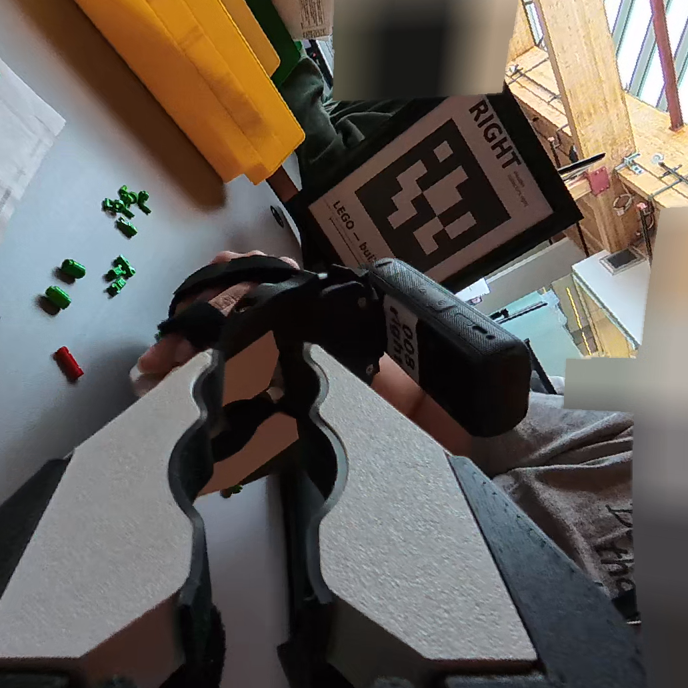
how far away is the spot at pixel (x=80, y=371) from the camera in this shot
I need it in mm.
233
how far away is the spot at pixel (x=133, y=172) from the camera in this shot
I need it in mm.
404
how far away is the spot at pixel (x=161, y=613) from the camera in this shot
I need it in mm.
63
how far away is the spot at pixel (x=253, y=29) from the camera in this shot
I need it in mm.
690
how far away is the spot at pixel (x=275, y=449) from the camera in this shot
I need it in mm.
256
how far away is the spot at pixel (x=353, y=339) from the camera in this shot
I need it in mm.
270
